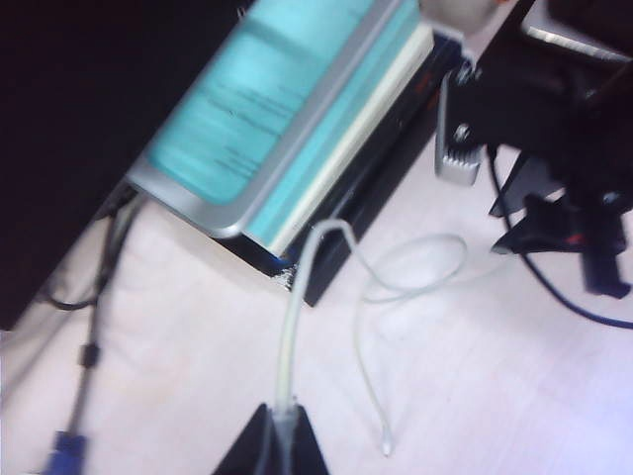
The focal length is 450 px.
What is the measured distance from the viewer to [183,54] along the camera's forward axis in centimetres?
28.7

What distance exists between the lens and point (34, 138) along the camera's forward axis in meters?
0.234

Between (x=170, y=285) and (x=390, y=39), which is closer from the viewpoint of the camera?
(x=390, y=39)

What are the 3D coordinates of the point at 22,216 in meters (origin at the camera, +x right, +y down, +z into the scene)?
(-0.168, -0.013, 0.250)

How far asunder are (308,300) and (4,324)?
22.6 cm

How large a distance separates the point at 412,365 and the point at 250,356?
151mm

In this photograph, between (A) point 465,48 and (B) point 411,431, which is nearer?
(B) point 411,431

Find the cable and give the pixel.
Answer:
[294,317]

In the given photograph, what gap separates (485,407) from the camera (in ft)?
1.203

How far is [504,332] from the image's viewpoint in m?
0.381

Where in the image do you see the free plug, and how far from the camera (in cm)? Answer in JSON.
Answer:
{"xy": [386, 450], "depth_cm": 37.4}

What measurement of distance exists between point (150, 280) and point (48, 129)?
0.861 ft

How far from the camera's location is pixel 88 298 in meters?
0.484

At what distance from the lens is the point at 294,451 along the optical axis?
8.0cm

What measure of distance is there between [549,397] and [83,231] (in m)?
0.365

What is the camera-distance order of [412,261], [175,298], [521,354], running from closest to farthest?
[521,354] → [412,261] → [175,298]

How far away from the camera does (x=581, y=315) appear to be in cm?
37.1

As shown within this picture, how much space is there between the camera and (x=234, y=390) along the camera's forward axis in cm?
41.9

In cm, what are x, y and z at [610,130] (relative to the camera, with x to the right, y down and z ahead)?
(15.0, -5.7, 23.7)
